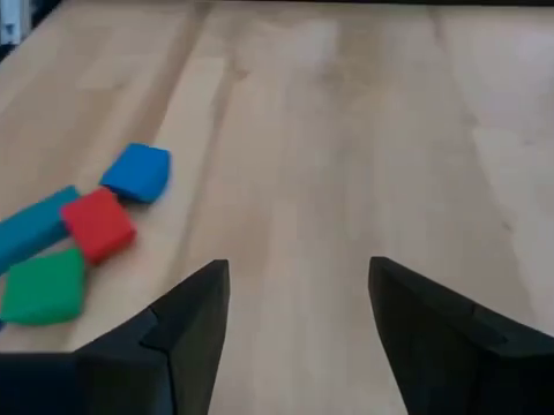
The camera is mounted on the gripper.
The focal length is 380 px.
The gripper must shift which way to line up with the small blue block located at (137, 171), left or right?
left
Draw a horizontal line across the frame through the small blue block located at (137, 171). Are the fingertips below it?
yes
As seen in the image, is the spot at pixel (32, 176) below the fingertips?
no
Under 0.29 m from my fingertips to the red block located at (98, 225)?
yes
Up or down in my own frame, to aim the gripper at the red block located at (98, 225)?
down
